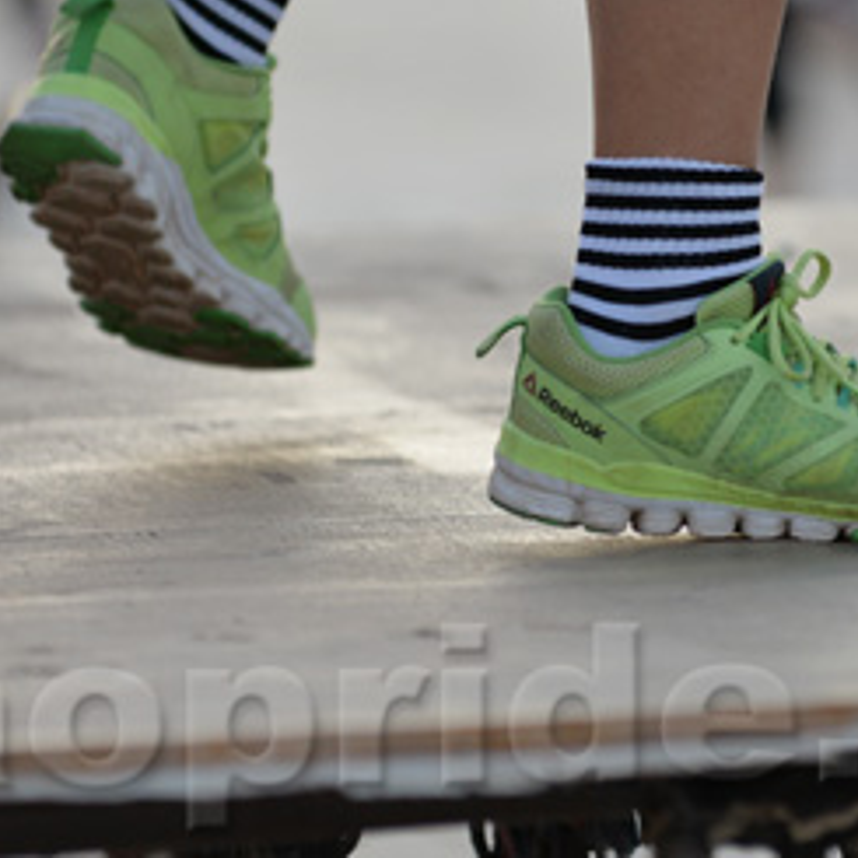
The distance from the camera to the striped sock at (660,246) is 2.07m.
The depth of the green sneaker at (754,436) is 2.06m.
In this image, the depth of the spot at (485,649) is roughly 1.90m.
